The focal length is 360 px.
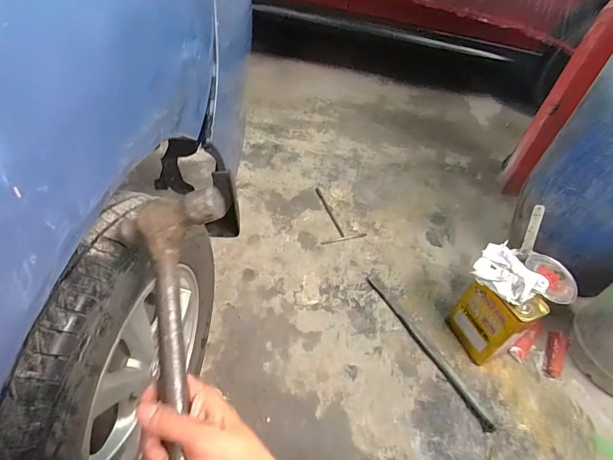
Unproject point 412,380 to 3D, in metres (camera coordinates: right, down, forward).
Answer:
(0.308, 0.436, 1.041)

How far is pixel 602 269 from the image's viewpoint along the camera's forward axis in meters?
1.08

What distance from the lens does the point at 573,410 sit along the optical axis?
1.02 m

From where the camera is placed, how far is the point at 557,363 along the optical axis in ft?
3.66

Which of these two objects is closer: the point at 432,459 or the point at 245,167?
the point at 432,459

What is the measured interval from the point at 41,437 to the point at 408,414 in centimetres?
85.4

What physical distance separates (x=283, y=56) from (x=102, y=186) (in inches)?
98.78

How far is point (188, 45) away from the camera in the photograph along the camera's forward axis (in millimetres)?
495

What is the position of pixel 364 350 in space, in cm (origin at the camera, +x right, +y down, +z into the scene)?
(17.7, 36.7, 109.6)

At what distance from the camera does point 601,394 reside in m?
1.04

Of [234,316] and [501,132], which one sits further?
[501,132]

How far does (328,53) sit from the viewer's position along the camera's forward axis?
2.52m

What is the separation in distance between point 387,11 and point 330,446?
2148 millimetres

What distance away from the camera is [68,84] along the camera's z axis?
0.968ft

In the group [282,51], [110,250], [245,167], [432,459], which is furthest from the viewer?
[282,51]

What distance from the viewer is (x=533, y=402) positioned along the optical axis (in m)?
1.04

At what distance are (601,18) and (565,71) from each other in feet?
0.60

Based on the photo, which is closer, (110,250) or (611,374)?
(110,250)

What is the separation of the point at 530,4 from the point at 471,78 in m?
0.59

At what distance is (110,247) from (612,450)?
4.227 feet

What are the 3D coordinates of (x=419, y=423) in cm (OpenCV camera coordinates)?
(30.2, 51.9, 96.0)

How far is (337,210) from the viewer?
1544mm

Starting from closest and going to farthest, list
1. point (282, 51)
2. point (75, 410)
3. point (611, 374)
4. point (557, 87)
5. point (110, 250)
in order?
1. point (75, 410)
2. point (110, 250)
3. point (611, 374)
4. point (557, 87)
5. point (282, 51)
